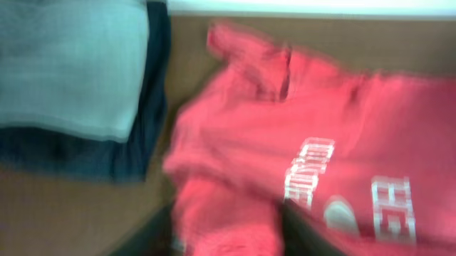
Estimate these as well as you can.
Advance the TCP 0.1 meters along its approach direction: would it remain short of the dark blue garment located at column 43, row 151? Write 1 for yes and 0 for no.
1
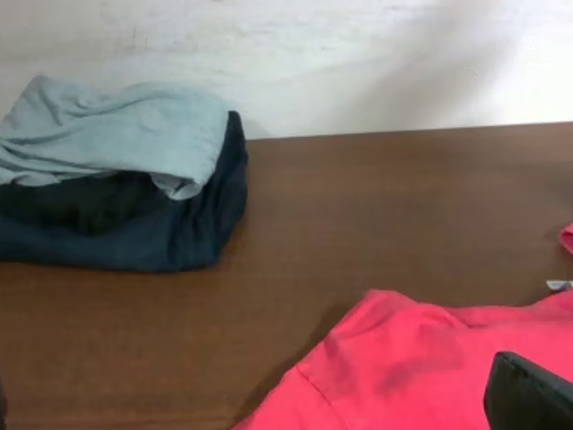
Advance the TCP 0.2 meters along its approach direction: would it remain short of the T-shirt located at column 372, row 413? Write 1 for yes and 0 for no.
0
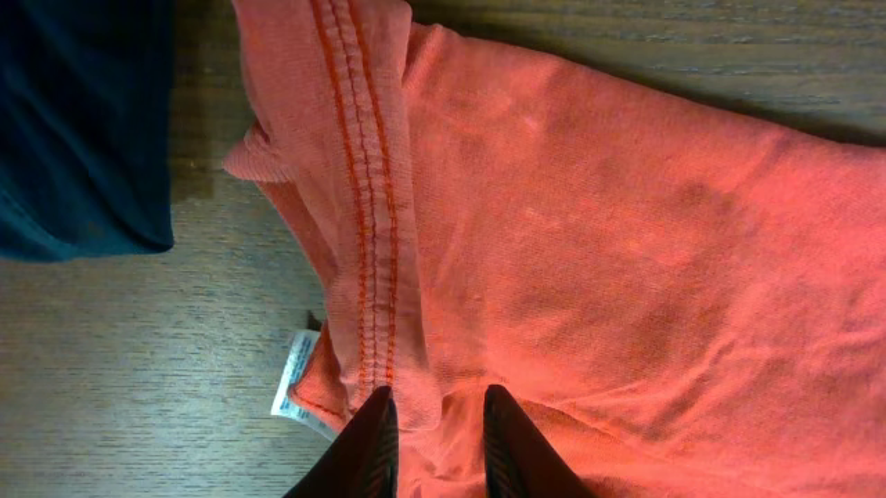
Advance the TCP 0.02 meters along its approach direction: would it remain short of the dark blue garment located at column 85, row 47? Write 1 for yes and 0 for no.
1
